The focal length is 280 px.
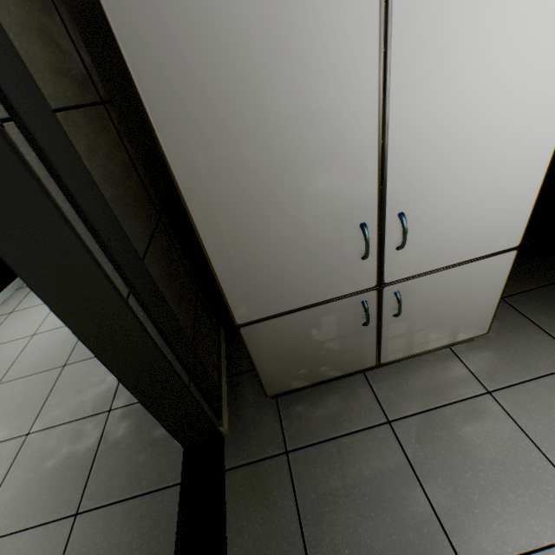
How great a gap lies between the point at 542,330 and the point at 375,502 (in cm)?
128

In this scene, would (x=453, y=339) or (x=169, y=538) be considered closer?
(x=169, y=538)

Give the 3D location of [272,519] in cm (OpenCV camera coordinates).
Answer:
(-2, 97, 112)

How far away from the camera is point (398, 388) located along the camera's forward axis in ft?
4.67

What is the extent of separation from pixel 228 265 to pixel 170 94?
49 cm

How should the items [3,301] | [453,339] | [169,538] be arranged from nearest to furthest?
[169,538], [453,339], [3,301]

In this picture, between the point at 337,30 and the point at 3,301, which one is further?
the point at 3,301

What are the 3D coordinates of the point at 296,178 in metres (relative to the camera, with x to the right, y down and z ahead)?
(0.05, -0.29, 0.81)

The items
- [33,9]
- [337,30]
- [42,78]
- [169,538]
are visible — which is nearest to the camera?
[337,30]

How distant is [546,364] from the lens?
1.37 metres

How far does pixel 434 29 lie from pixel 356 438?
148 centimetres

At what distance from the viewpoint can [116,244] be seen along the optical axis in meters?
0.84

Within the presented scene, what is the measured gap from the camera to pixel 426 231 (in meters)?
1.01

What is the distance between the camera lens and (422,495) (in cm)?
108

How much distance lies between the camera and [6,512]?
4.40ft

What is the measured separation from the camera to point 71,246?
717mm

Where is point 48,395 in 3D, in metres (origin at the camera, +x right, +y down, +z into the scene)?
(-1.54, 0.80, 1.87)

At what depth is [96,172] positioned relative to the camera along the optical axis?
0.88m

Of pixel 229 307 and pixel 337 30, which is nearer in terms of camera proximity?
pixel 337 30

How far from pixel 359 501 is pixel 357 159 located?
127 centimetres

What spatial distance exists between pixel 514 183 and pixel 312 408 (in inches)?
50.4

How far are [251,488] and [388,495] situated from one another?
57cm

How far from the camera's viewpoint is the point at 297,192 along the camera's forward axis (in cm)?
84
